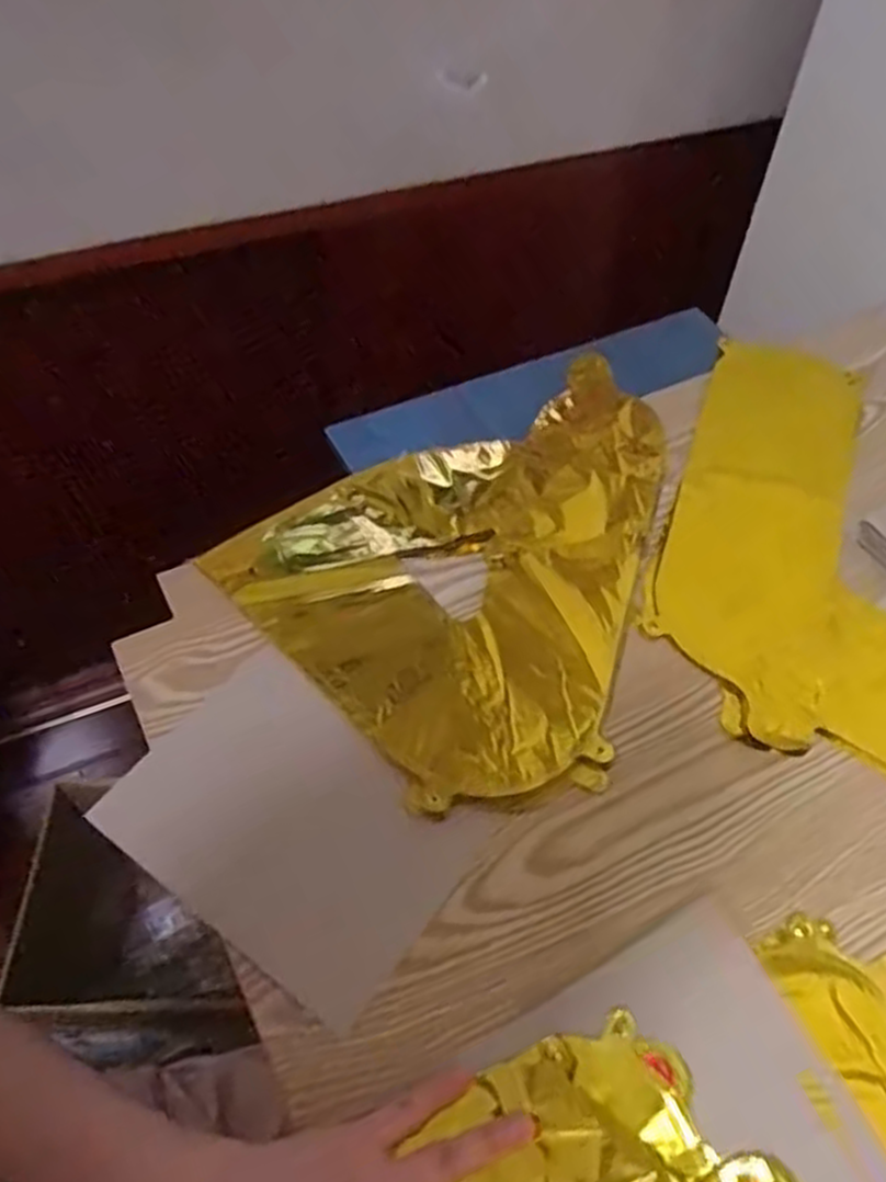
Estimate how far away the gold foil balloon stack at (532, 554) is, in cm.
59.6
